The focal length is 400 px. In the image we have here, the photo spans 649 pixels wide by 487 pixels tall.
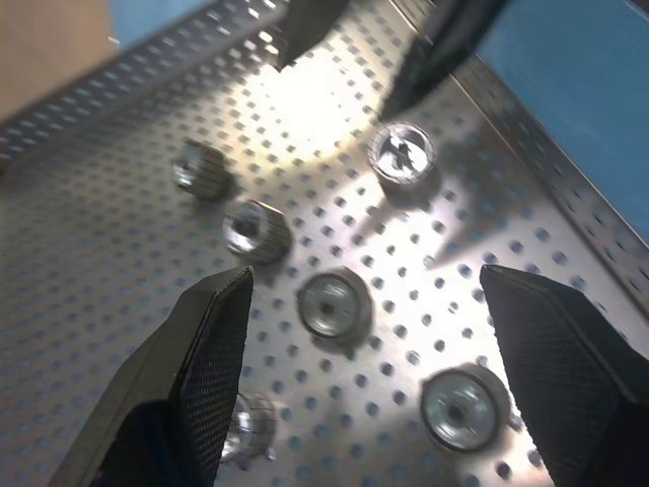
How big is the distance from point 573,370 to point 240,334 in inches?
2.59

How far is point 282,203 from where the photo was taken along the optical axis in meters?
0.27

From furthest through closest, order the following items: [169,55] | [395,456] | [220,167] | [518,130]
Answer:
[169,55] > [220,167] > [518,130] > [395,456]

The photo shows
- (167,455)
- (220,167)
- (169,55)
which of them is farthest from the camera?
(169,55)

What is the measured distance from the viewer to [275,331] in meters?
0.24

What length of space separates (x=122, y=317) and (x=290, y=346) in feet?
0.43

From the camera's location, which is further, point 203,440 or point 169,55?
point 169,55

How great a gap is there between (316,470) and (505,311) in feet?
0.51

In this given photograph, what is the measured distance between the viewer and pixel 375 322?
22.1cm

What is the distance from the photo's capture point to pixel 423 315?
0.21m

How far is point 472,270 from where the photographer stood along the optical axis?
0.21 m

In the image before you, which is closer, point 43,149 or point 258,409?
point 258,409

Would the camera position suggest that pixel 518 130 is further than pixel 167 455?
Yes

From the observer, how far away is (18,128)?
1.127ft

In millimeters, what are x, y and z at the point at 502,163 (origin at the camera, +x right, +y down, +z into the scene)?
(102, -48, 229)

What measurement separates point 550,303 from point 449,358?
137 mm

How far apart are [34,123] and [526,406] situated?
42.2 centimetres

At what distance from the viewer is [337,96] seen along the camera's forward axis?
0.29 m

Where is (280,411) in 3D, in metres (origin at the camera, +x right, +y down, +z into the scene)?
(-0.025, 0.091, 0.219)

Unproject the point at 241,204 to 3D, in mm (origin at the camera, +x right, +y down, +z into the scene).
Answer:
(-53, -27, 251)

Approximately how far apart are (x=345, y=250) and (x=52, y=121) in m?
0.30

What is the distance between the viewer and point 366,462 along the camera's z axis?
19.6cm

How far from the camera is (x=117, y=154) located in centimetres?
34.1
